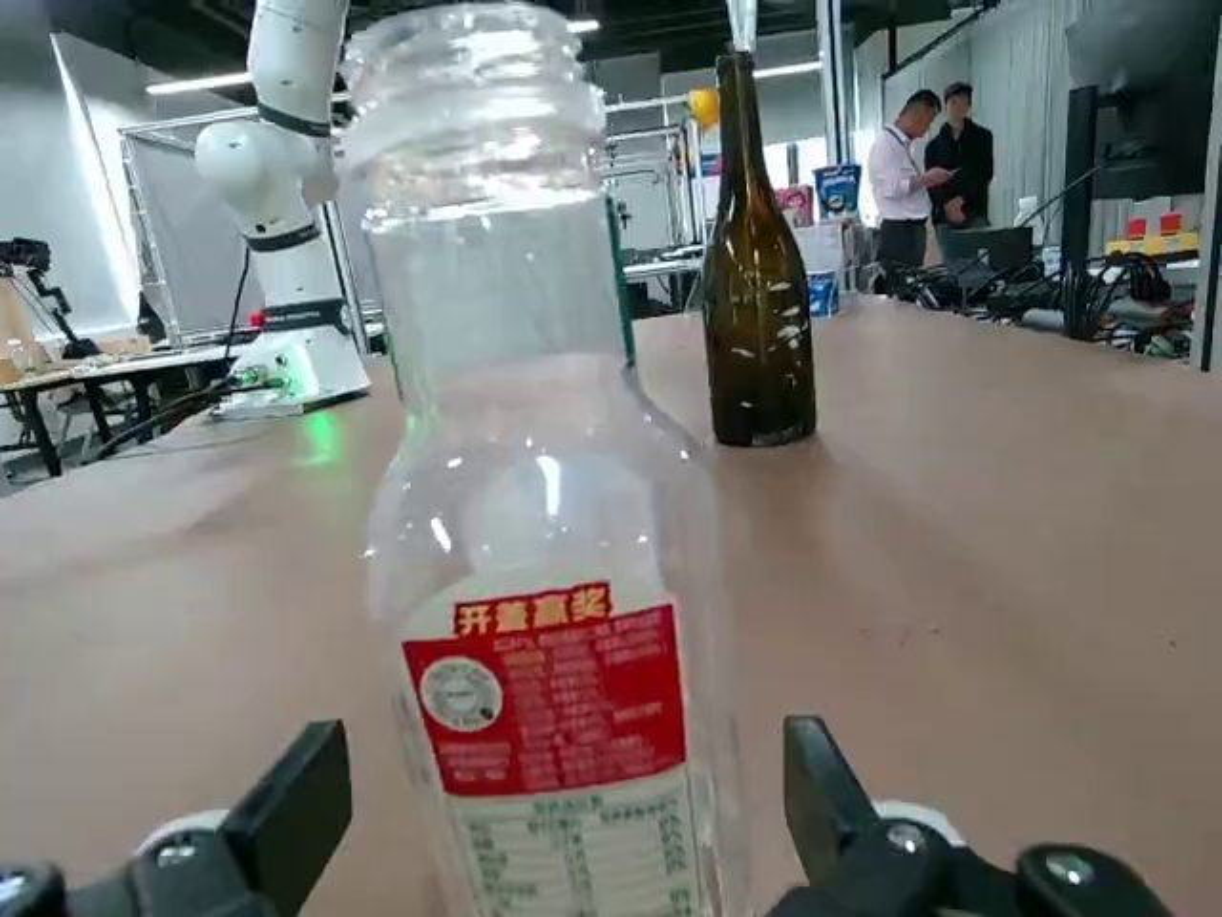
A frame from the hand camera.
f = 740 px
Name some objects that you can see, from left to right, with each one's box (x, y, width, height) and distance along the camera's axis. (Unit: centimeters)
1. clear glass bottle: [344, 4, 404, 913]; 10.8 cm
2. brown glass bottle: [703, 52, 114, 395]; 56.4 cm
3. blue snack bag: [813, 164, 48, 56]; 136.8 cm
4. black monitor: [943, 225, 92, 48]; 138.1 cm
5. black monitor: [1067, 0, 155, 199]; 107.0 cm

